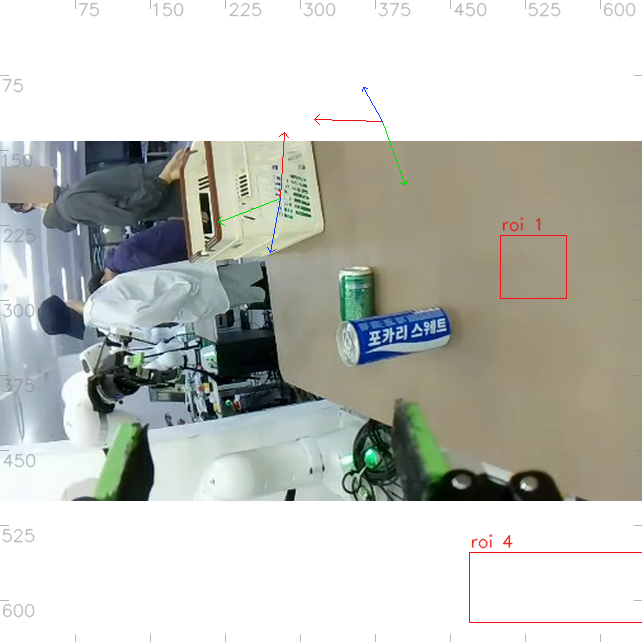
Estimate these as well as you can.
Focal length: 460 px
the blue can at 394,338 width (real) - 4.8cm
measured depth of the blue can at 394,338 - 50.2cm
